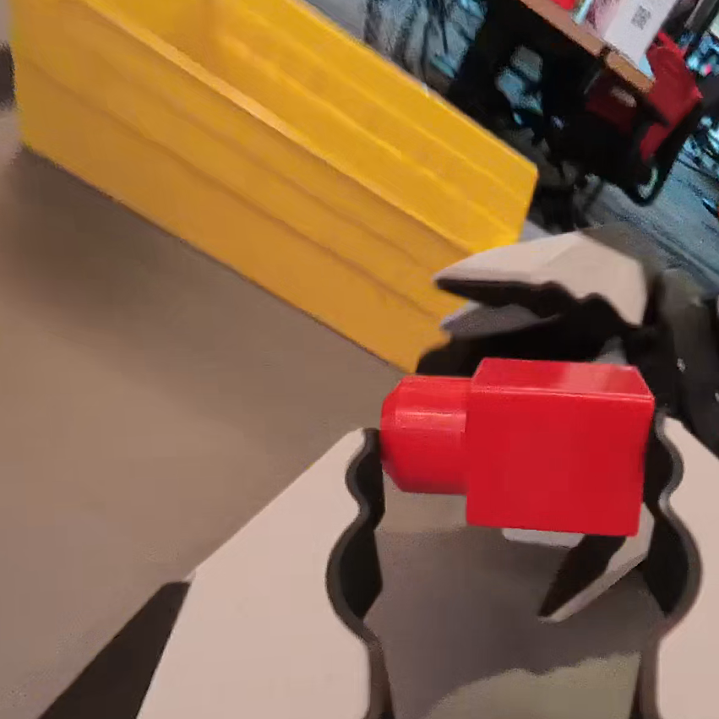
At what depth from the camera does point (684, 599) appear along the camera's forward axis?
3.09 inches

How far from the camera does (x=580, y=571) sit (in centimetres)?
18.2

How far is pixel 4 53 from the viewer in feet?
1.841

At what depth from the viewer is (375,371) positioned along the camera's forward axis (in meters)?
0.454

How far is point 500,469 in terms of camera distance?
13.8cm

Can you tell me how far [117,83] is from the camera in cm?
43.4

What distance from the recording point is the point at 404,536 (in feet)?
1.152

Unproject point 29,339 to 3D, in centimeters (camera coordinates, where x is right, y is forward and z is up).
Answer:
(-14.3, 36.5, 0.0)

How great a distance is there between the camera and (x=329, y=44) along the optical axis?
0.587 m

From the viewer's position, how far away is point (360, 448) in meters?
0.123
